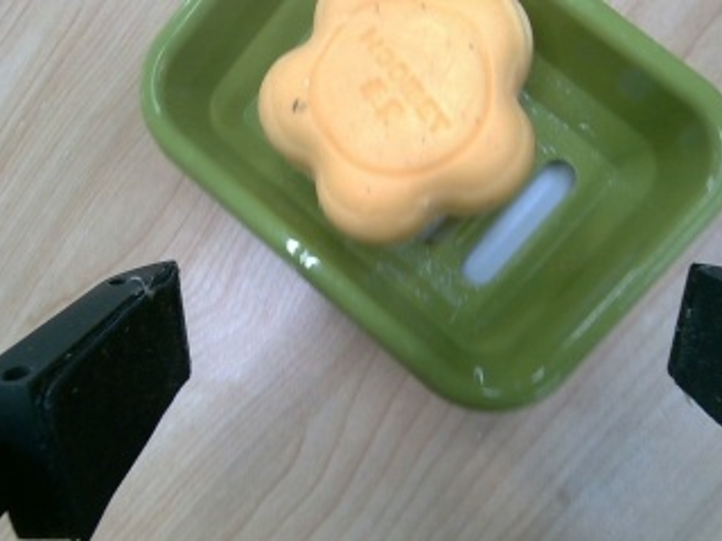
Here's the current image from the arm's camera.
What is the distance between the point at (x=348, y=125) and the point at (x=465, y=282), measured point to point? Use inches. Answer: 2.2 inches
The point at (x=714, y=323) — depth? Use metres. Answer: 0.078 metres
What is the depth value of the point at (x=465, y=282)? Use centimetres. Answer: 13.6 centimetres
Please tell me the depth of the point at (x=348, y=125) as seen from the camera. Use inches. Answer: 4.1 inches
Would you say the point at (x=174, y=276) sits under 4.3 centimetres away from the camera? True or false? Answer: false
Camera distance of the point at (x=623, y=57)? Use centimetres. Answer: 11.1 centimetres
